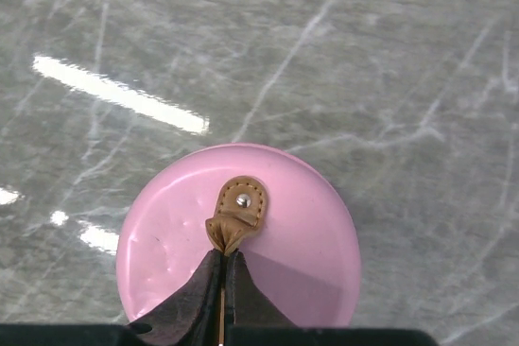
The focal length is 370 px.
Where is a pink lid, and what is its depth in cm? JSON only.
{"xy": [241, 238], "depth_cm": 14.3}
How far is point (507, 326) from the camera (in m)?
0.311
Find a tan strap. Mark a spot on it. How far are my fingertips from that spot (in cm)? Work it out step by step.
Where the fingertips would meet: at (225, 259), depth ≈ 14.9 cm
Tan strap: at (236, 216), depth ≈ 14.8 cm
Ahead = object depth − fingertip depth = 14.8 − 14.9 = -0.1 cm
Right of the fingertips ≈ 0.5 cm
Down from the fingertips ≈ -1.7 cm
Straight-line distance = √(ahead² + right² + down²) = √((-0.1)² + 0.5² + (-1.7)²) = 1.8 cm
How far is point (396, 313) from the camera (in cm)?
31.6
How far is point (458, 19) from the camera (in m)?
0.282
